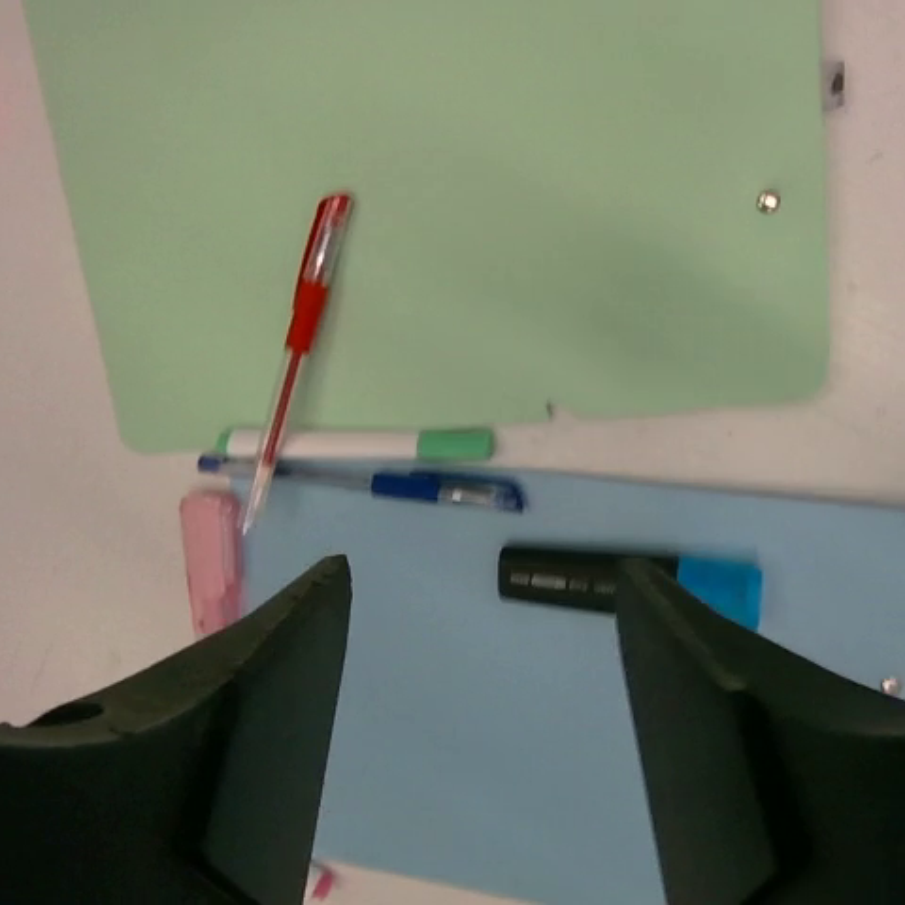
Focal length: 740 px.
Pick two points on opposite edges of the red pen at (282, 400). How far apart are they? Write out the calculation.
True size: about 15.5 cm
Edges: (248, 529), (337, 194)
Apparent size = sqrt((337 - 248)^2 + (529 - 194)^2) = 347 px
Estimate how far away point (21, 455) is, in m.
0.360
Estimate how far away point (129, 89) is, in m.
0.308
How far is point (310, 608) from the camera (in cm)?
11.4
